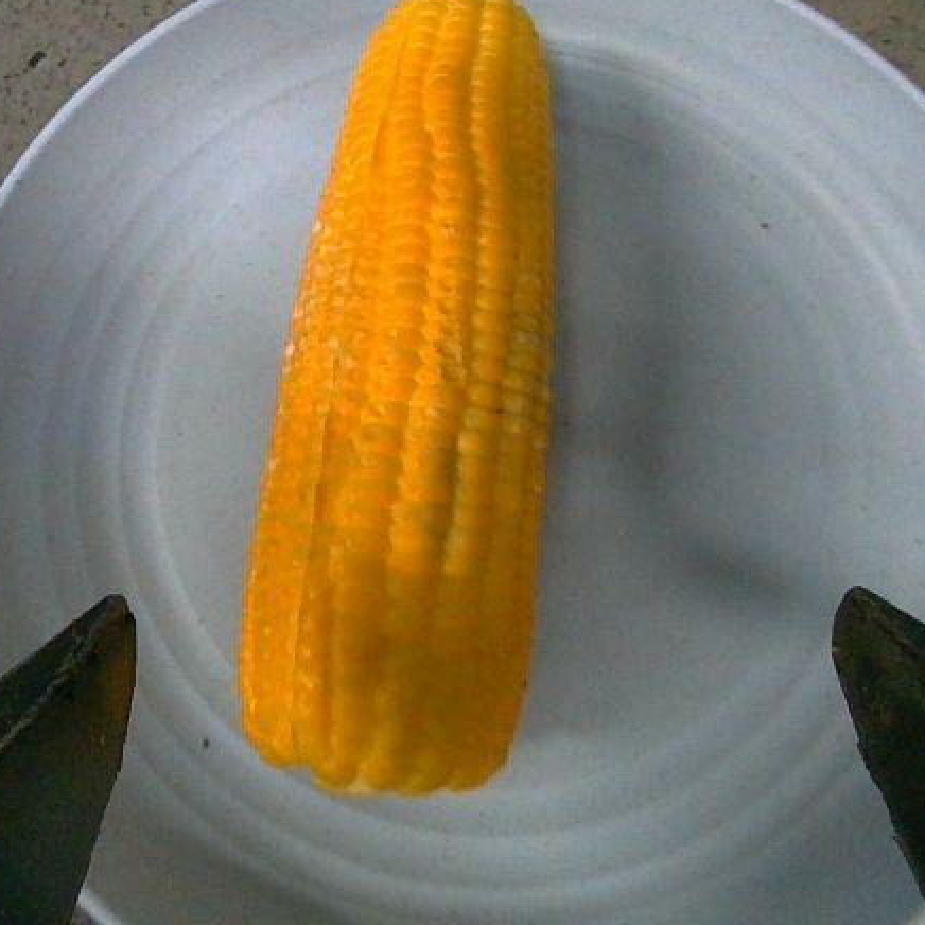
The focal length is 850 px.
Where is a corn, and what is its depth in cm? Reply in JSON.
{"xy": [395, 544], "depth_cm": 13.3}
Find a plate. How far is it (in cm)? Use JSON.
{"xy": [819, 385], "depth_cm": 18.2}
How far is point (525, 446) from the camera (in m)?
0.143
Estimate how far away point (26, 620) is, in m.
0.165
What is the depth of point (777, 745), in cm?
16.2
